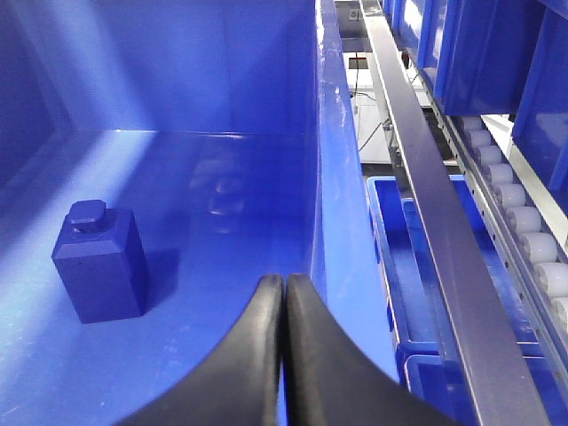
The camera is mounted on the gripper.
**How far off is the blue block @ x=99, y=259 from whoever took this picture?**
28.6 cm.

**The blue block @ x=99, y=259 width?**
5.7 cm.

